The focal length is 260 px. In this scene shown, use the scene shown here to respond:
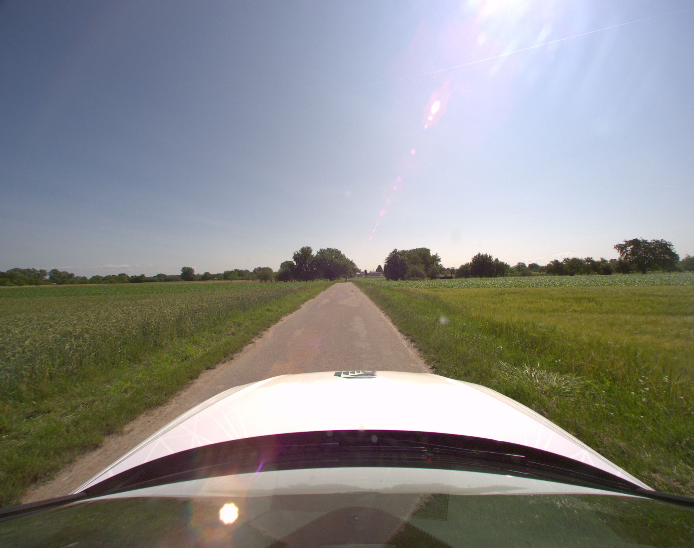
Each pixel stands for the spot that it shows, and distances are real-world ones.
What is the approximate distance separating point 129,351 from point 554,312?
1321 centimetres

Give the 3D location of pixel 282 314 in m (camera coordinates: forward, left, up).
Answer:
(10.23, 2.75, -1.61)

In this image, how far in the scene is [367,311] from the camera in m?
10.8

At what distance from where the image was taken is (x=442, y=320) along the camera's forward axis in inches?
271

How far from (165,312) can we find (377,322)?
664 cm

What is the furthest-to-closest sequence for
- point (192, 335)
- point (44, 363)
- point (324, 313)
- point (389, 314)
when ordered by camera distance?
point (324, 313) > point (389, 314) > point (192, 335) > point (44, 363)

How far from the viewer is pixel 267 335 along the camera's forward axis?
23.3ft

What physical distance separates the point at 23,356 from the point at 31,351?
646mm

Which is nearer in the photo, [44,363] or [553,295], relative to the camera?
[44,363]

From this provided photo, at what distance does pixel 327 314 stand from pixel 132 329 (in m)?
5.84

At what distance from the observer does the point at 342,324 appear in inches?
311

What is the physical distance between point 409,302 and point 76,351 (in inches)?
377

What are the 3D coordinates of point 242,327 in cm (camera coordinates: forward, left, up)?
(780, 327, -164)

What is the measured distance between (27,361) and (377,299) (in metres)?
11.9

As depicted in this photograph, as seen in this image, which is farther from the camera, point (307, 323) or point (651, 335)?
point (307, 323)

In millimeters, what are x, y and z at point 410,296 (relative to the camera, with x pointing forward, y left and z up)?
(13713, -3113, -1242)

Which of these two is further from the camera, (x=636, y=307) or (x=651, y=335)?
(x=636, y=307)

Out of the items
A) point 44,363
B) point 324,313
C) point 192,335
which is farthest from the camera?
point 324,313

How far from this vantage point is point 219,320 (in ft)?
26.5

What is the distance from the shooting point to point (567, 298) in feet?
44.1

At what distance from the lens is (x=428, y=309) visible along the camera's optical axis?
356 inches

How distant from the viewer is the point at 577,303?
11.6m

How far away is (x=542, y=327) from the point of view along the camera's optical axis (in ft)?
17.0
